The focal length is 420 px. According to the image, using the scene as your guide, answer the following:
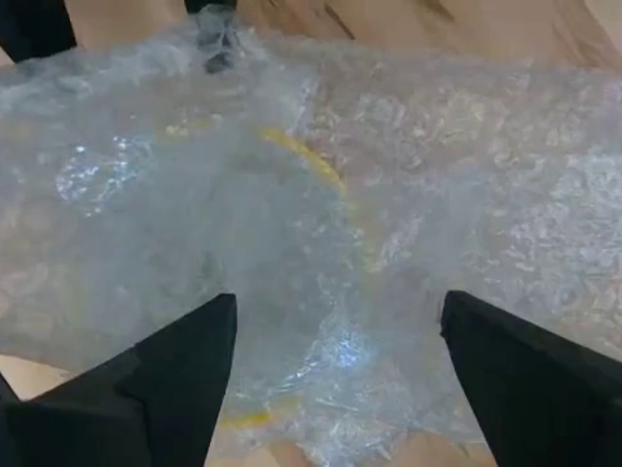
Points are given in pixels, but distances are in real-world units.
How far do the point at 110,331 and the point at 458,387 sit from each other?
175mm

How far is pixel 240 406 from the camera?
204mm

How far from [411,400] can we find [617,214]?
0.14m

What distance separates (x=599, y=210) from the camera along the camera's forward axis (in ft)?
0.68

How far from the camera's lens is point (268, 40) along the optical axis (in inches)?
8.64

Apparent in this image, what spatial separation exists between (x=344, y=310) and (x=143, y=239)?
0.11 meters

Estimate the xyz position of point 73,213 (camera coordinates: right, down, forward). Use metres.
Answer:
(-0.123, -0.010, 0.213)

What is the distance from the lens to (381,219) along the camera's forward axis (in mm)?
214

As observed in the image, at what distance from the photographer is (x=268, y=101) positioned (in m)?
0.22

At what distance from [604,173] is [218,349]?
8.29 inches

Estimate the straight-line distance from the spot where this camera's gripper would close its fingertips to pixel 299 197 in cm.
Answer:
11.2

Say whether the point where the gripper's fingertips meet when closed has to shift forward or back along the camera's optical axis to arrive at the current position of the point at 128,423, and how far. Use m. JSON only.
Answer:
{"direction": "back", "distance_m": 0.057}

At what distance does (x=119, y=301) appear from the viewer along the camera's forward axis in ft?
0.69

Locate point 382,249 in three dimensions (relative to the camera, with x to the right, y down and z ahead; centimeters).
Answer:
(3.6, 0.8, 21.3)

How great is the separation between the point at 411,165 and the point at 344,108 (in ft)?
0.15

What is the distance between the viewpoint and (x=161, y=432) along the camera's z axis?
62 mm

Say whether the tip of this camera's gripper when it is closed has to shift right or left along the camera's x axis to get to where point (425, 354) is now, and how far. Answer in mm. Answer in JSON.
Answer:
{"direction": "right", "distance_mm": 49}

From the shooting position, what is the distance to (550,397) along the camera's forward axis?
0.226 ft

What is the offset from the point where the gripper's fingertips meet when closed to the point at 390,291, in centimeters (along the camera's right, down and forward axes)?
(3.2, 1.0, 10.3)

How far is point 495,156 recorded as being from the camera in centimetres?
21.3

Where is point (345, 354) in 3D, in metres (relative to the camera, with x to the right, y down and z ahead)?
(0.017, 0.060, 0.208)
